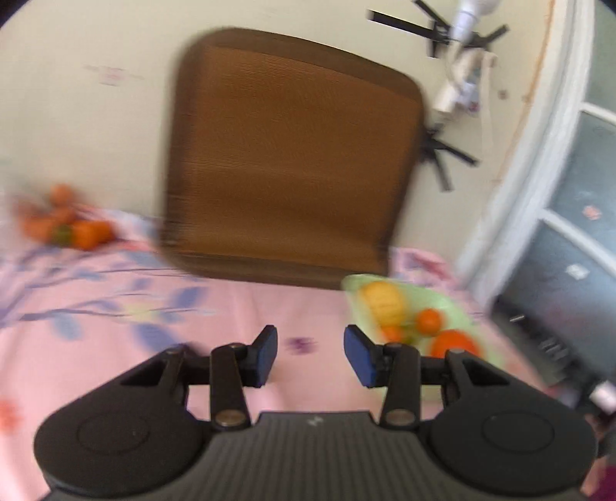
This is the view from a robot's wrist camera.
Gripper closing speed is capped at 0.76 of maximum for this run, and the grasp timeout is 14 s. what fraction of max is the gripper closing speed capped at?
It's capped at 0.76 of maximum.
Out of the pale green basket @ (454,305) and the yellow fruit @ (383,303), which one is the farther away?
the pale green basket
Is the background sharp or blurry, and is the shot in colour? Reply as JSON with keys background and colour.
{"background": "blurry", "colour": true}
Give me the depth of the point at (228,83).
29.5 cm
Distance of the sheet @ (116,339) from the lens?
19.5 cm
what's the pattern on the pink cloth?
It has a printed leaf and floral pattern with bluish-purple leaves.
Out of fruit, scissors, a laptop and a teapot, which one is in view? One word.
Fruit
